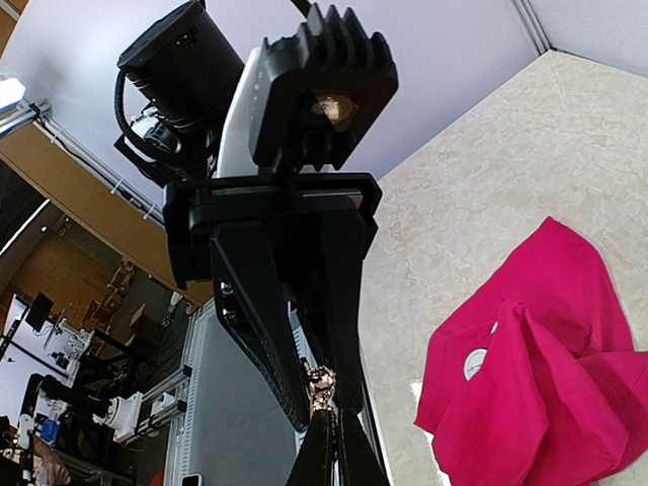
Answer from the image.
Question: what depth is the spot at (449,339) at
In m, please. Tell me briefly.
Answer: The range from the camera to the spot at (449,339) is 0.413 meters.

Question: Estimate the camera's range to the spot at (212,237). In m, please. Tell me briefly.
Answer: From the lens, the spot at (212,237) is about 0.132 meters away.

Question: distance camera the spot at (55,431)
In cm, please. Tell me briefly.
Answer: The spot at (55,431) has a depth from the camera of 193.5 centimeters.

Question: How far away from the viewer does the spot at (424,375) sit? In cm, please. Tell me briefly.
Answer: Along the camera's viewing axis, the spot at (424,375) is 41.4 centimeters out.

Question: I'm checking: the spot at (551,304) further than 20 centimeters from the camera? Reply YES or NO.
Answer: YES

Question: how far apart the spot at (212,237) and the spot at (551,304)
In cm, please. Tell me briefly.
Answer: The spot at (212,237) and the spot at (551,304) sit about 38.5 centimeters from each other.

